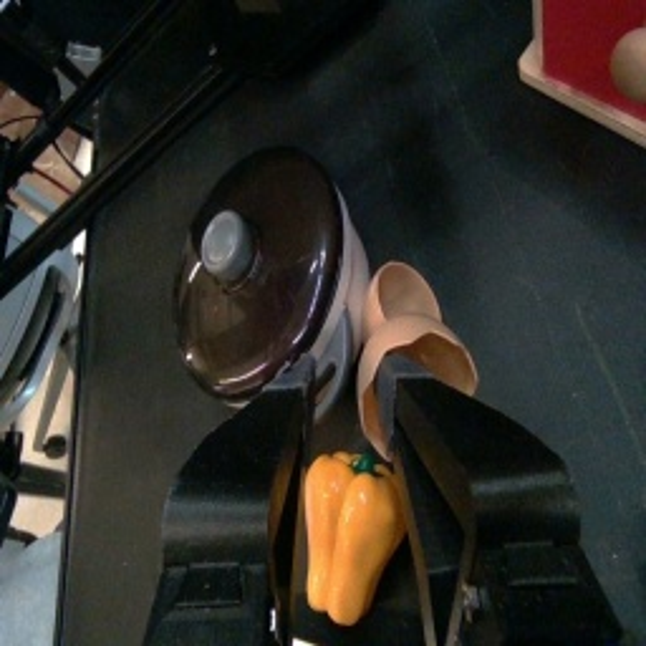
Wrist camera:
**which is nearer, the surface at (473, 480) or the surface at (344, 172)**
The surface at (473, 480)

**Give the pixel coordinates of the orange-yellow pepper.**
(354, 531)

